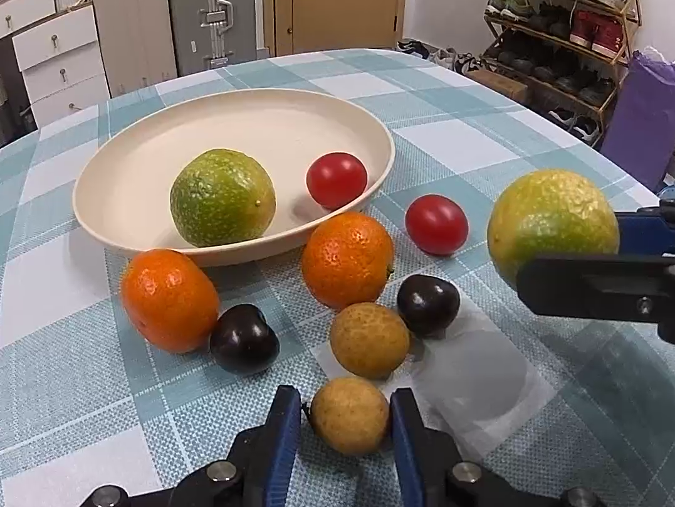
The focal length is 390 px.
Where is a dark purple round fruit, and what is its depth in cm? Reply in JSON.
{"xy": [245, 344], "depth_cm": 13.3}
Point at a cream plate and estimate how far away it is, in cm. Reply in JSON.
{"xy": [279, 127], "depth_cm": 27.2}
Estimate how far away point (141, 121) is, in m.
0.24
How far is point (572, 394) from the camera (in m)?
0.14
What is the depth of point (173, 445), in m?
0.12
